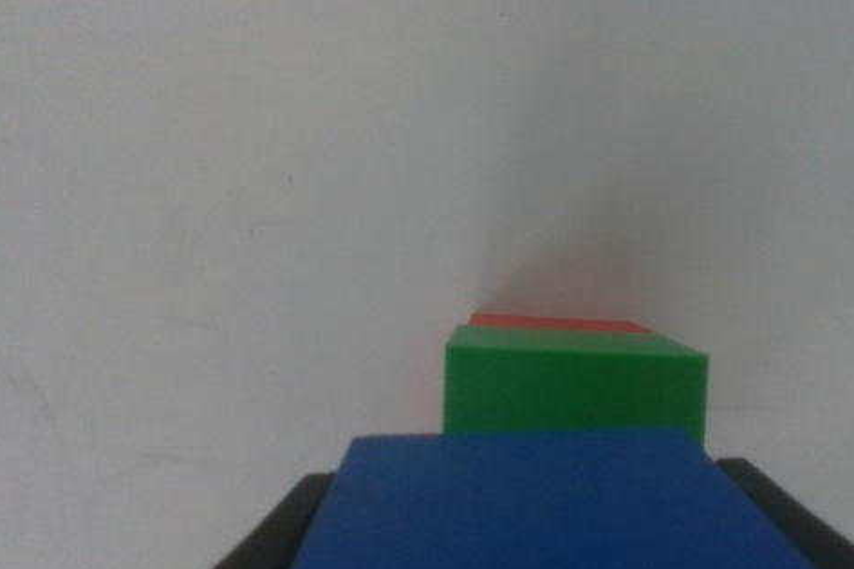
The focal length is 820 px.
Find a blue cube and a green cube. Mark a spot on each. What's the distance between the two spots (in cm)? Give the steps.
Blue cube: at (573, 539), depth ≈ 11.1 cm
Green cube: at (540, 380), depth ≈ 17.9 cm
Gap across the image ≈ 1.7 cm
Depth gap = 17.9 − 11.1 = 6.8 cm
Distance = √(gap across the image² + depth gap²) = √(1.7² + 6.8²) = 7.0 cm
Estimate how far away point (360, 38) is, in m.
0.252
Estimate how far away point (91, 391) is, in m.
0.255
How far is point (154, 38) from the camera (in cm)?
25.0
